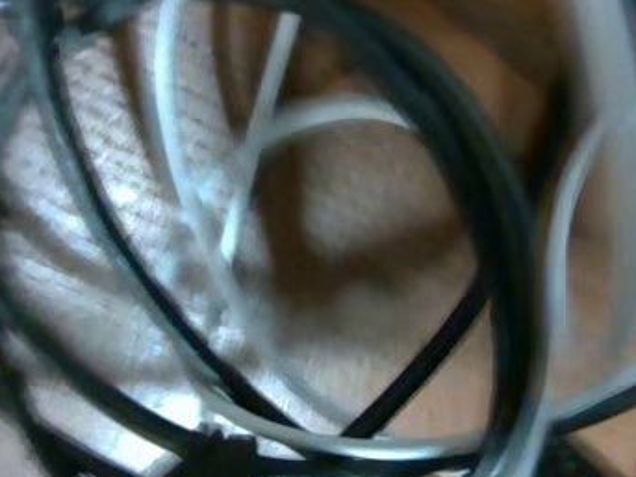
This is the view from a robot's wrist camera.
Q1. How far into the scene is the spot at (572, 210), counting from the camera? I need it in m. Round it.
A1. 0.12

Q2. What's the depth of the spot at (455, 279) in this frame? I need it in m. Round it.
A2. 0.13

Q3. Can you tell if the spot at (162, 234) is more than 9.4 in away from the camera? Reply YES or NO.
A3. NO

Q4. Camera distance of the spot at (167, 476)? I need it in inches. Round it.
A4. 3

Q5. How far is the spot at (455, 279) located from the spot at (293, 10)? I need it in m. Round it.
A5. 0.06

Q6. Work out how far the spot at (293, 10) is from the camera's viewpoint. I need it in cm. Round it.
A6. 10

